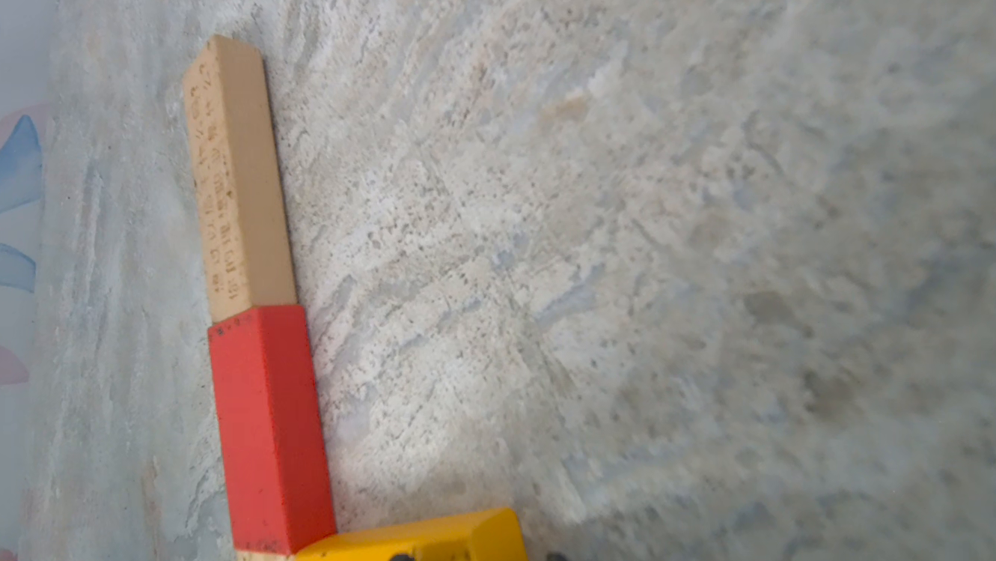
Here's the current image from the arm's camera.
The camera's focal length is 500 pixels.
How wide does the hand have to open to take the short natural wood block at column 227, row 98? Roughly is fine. 26 mm
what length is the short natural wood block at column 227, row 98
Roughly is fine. 74 mm
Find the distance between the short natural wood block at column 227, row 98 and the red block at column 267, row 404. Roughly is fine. 80 mm
